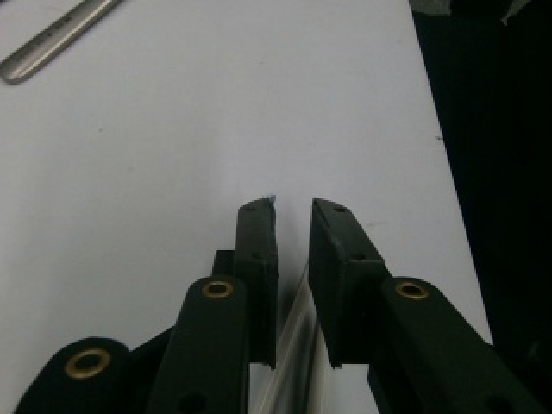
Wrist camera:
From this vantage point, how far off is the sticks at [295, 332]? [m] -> 0.098 m
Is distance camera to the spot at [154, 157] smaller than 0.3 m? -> yes
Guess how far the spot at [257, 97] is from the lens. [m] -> 0.149 m
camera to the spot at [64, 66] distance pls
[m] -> 0.151 m
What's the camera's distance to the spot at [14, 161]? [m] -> 0.134 m
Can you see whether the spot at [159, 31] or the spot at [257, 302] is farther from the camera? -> the spot at [159, 31]
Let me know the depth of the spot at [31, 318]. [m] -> 0.114 m
